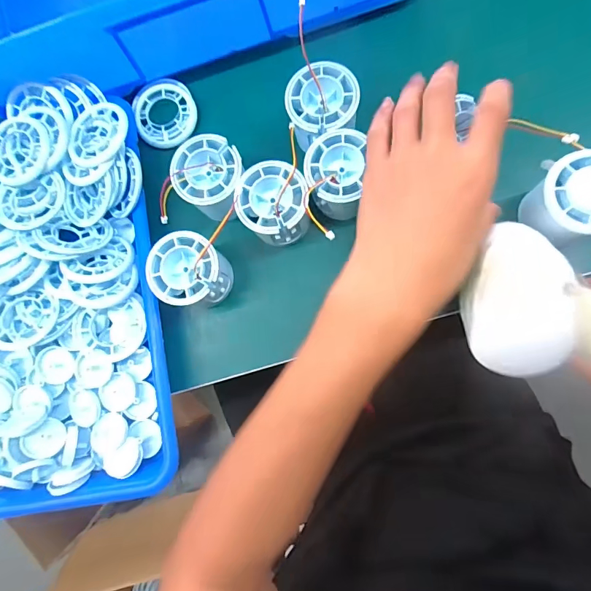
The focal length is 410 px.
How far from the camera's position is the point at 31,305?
0.333m

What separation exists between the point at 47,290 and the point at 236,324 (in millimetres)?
154

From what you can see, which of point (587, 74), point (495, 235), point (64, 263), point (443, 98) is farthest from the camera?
point (587, 74)

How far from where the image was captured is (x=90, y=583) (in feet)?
2.294

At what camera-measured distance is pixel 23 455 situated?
32.3cm

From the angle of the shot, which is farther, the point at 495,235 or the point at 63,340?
the point at 63,340

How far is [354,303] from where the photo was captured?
0.233 meters

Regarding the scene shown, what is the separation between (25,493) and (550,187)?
458 mm

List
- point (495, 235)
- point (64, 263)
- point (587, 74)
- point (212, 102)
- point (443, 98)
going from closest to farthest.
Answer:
point (443, 98), point (495, 235), point (64, 263), point (212, 102), point (587, 74)

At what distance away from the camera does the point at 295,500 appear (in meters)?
0.264

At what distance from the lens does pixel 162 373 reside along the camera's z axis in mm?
321

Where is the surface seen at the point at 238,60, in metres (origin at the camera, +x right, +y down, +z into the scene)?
(-0.054, -0.225, 0.390)

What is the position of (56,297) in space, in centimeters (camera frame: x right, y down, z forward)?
(-19.3, 0.1, 32.8)

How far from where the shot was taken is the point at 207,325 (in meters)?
0.350

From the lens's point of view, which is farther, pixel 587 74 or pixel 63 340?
pixel 587 74

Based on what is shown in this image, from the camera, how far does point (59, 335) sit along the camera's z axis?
336 millimetres

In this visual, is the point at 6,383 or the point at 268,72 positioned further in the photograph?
the point at 268,72

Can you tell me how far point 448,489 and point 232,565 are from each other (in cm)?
25.2

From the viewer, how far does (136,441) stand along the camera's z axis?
0.330 metres

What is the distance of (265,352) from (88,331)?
14.9cm

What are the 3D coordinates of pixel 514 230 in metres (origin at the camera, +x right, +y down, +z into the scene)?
(0.152, -0.045, 0.283)

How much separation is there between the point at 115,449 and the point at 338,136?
296 mm

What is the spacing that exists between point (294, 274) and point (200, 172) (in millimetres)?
116
